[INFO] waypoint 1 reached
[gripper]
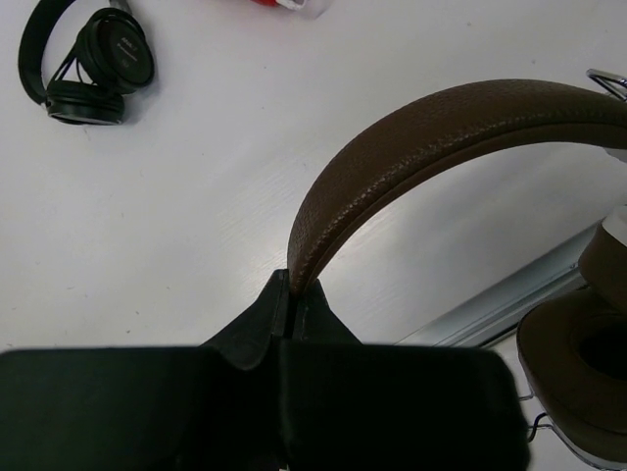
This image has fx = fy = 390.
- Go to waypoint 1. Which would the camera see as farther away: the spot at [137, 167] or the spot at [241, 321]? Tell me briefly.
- Looks like the spot at [137, 167].
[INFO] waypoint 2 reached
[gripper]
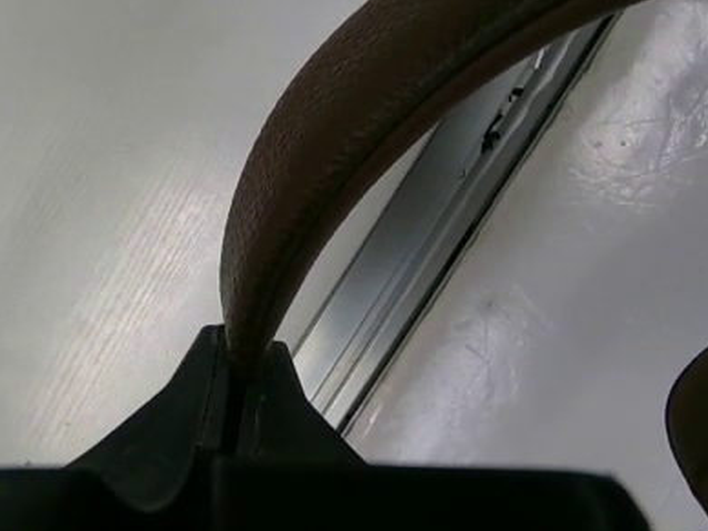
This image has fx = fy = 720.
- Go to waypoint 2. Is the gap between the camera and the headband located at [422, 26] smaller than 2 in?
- no
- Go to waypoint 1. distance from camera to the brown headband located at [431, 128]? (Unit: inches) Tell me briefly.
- 3.9 in from the camera.
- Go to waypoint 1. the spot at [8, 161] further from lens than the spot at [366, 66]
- yes
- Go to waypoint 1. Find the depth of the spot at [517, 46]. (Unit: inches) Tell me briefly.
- 12.3 in or so.
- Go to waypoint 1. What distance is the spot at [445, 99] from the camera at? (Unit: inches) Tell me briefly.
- Somewhere near 4.2 in.
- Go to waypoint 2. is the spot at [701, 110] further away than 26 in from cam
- no
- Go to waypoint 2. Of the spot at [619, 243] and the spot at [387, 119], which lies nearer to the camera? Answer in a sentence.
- That's the spot at [387, 119].
